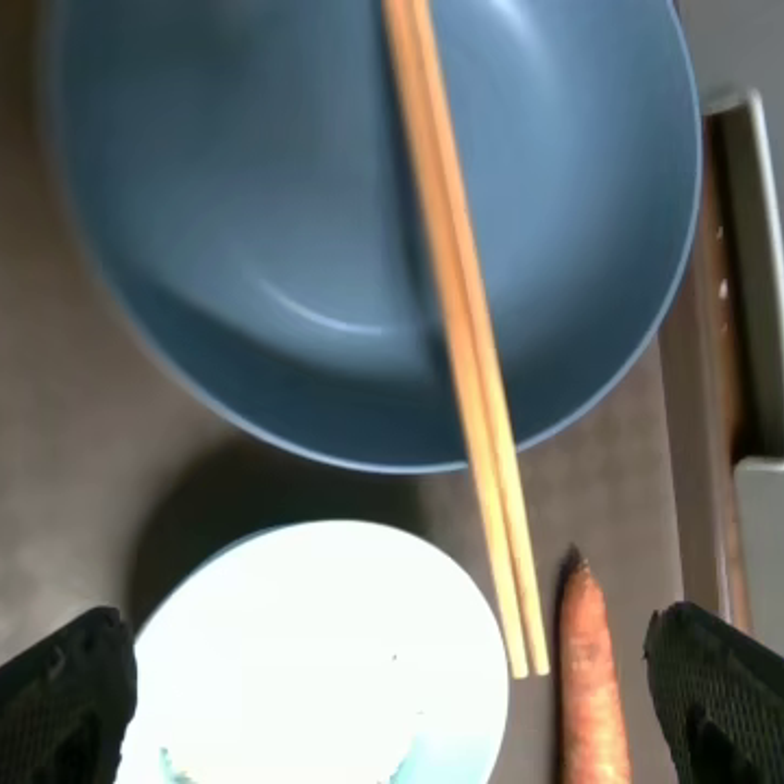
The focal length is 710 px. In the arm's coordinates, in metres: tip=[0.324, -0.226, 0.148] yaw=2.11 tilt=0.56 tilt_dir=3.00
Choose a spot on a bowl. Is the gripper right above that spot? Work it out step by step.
Bowl: at (223, 116)
Going straight down, the gripper lands at: (217, 478)
Error right in the picture ≈ 0.001 m
Error up in the picture ≈ 0.119 m
Picture right, in the arm's axes = (cos(yaw), sin(yaw)) = (cos(2.11), sin(2.11)) = (-0.513, 0.858)
Picture up, in the arm's axes = (-sin(yaw), cos(yaw)) = (-0.858, -0.513)
Move = error right × picture right + error up × picture up = 0.001 × (-0.513, 0.858) + 0.119 × (-0.858, -0.513) = (-0.103, -0.060) m
Target = tip + move = (0.324, -0.226) + (-0.103, -0.060) = (0.221, -0.286) m
Distance to move = √((-0.103)² + (-0.060)²) = 0.119 m
Lined up (within 0.02 m)? 0.119 ≥ 0.02, so no
